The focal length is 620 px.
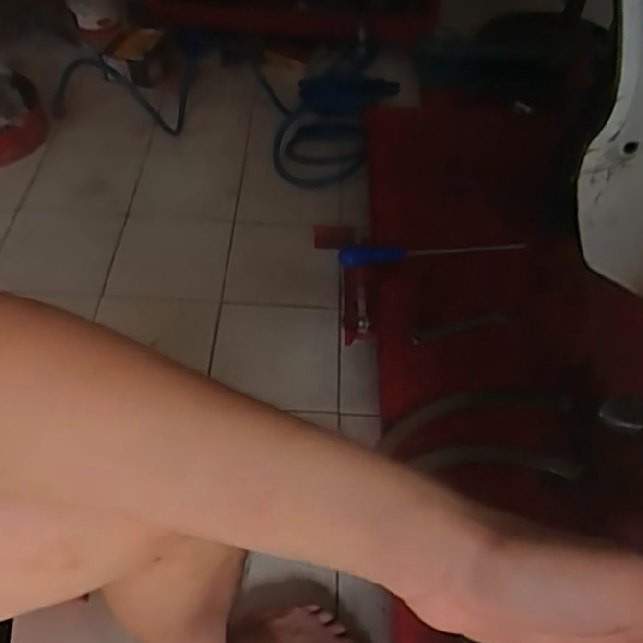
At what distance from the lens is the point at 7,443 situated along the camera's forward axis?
262 mm

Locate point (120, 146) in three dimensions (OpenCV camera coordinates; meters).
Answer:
(-0.385, -0.336, 1.198)

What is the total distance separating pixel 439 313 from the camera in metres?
0.80

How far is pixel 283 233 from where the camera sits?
43.38 inches

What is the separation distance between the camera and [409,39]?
1.20 m

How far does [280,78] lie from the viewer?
1279 mm

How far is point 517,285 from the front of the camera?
0.81 meters

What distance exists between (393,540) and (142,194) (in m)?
1.04

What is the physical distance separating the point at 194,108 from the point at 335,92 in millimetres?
282

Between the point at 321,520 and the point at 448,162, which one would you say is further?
the point at 448,162

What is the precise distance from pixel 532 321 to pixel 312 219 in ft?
1.54

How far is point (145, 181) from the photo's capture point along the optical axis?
1166 mm

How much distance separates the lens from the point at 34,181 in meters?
1.19

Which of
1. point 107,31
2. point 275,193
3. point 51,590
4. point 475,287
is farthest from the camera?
point 107,31

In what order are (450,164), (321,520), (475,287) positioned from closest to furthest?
(321,520) < (475,287) < (450,164)

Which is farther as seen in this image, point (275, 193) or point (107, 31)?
point (107, 31)

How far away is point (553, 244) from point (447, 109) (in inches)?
13.51

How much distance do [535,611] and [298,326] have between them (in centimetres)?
82.5

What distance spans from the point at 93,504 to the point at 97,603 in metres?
0.56

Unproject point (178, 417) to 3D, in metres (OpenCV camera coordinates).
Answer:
(-0.059, 0.040, 0.256)

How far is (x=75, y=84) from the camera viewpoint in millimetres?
1249

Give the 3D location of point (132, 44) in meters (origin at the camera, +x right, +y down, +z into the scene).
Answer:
(-0.395, -0.580, 1.310)
